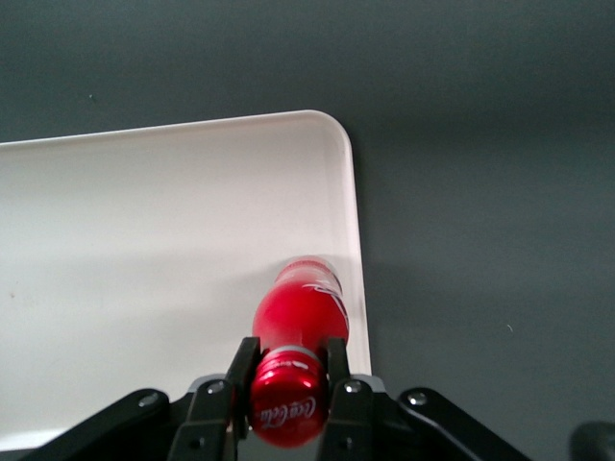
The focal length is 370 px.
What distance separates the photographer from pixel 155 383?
1.090 feet

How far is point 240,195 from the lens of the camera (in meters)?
0.314

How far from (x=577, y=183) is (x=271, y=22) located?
28.9 centimetres

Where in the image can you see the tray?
(144, 240)

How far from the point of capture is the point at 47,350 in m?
0.330

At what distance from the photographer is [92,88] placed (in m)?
0.307

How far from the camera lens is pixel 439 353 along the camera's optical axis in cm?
32.8

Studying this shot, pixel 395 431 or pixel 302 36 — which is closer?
pixel 395 431

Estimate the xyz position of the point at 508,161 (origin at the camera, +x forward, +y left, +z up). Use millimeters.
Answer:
(310, -166, 58)

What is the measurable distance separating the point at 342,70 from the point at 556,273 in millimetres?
253

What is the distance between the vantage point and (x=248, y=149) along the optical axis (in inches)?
12.17

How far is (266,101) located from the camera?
1.006 ft

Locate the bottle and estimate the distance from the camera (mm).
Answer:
(300, 312), 168 mm

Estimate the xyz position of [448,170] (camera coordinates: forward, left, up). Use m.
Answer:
(0.311, -0.115, 0.051)

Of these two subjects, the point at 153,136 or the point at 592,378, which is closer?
the point at 153,136

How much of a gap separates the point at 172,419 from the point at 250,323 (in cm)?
22.6

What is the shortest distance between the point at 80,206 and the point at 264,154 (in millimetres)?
166

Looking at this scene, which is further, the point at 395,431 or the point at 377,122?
the point at 377,122

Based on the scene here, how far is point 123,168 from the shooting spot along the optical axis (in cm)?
31.2
